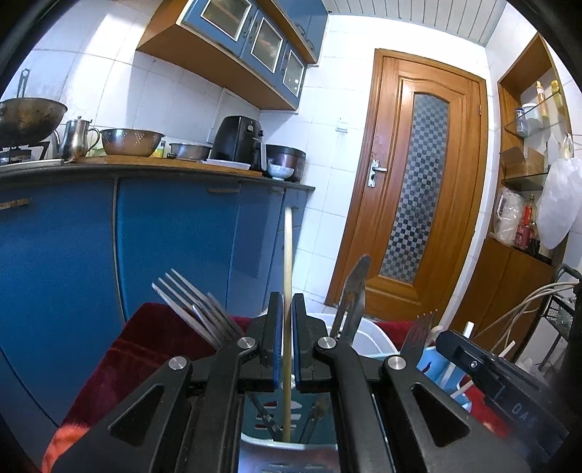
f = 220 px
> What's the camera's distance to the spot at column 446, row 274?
1.217 m
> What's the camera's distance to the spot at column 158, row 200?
0.467 m
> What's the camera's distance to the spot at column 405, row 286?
1.352 m
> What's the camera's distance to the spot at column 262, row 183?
0.898 m
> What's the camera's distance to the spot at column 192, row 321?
0.091 m
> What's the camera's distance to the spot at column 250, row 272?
1.036 m
